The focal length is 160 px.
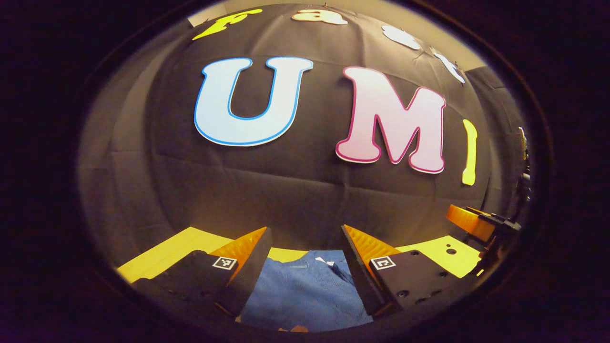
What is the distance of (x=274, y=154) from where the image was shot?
1.037ft

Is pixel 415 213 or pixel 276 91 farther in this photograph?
pixel 415 213

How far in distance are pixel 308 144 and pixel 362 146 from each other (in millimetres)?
118

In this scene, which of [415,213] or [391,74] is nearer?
[391,74]

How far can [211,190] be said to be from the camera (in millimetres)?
338

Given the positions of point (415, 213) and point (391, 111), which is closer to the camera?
point (391, 111)

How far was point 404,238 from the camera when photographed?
377mm

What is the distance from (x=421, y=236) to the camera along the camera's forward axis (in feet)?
1.244

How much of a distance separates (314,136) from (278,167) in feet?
0.351

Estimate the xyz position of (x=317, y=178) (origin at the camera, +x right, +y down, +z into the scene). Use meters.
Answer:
(0.030, 0.007, 0.327)

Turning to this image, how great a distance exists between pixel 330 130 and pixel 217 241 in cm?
46.8

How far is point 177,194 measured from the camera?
345mm

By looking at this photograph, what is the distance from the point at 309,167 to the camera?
1.054ft

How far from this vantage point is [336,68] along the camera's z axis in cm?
26.9

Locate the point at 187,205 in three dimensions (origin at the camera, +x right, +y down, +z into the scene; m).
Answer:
(-0.351, 0.101, 0.352)

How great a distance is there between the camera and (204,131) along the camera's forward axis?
30.1cm

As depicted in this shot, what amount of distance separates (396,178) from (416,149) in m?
0.105
